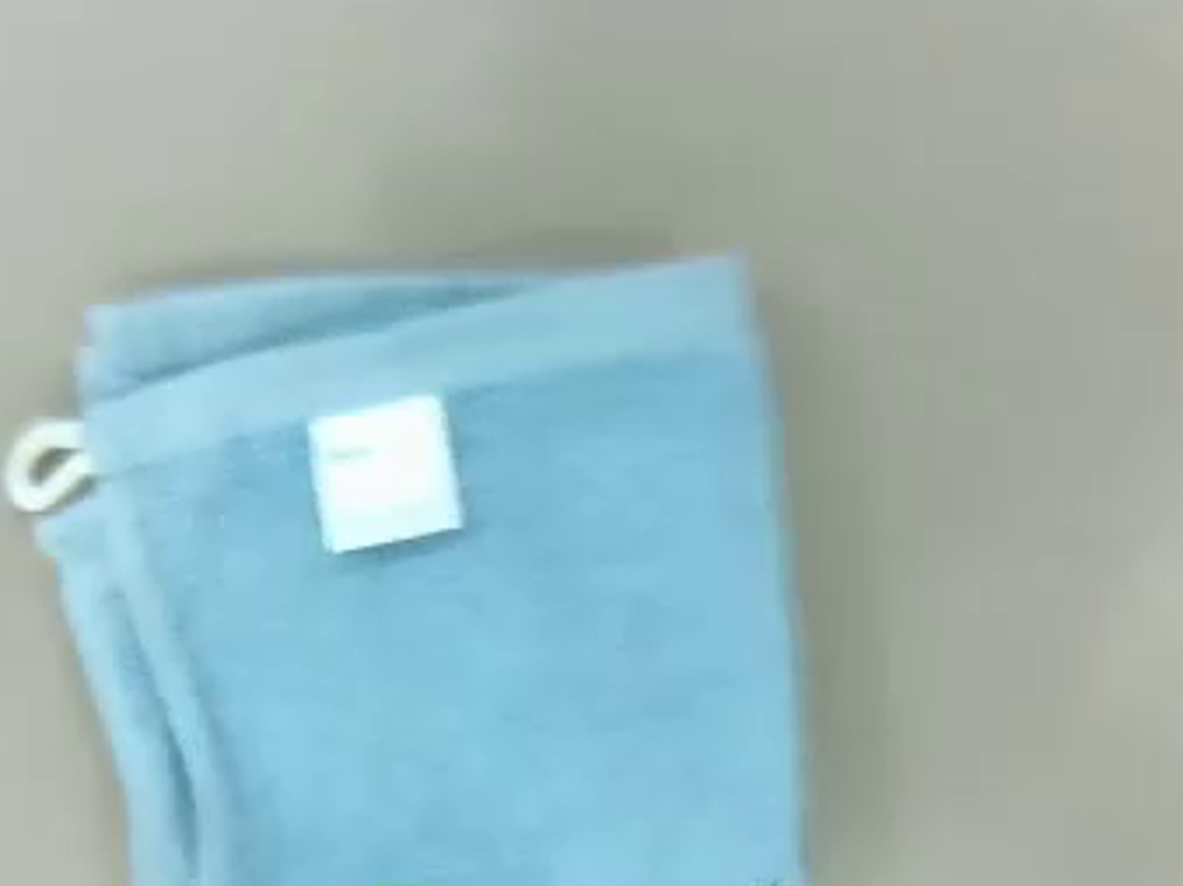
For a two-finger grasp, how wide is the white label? About 1.4 inches.
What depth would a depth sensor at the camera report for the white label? Roughly 11.6 inches.
